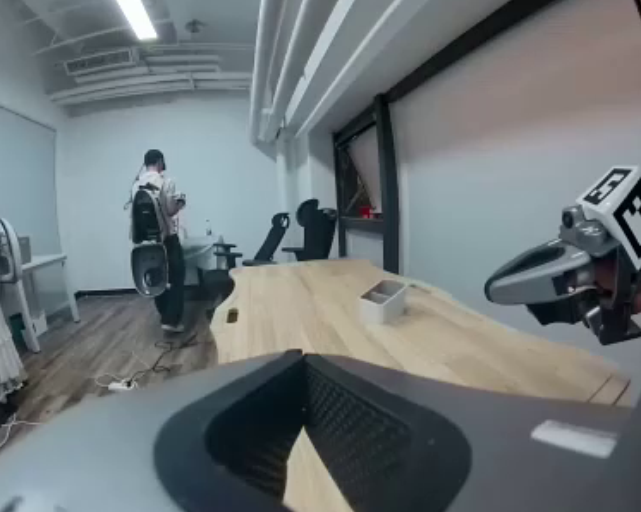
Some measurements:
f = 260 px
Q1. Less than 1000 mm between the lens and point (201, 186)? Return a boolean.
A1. False

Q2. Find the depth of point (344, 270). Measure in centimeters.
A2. Looks like 132.3 cm.

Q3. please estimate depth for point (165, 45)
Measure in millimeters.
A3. That's 2327 mm.

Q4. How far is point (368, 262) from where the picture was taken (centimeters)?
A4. Estimated at 148.2 cm.

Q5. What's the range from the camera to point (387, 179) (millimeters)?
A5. 1727 mm, roughly.

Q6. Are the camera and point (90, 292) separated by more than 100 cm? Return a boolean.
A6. True

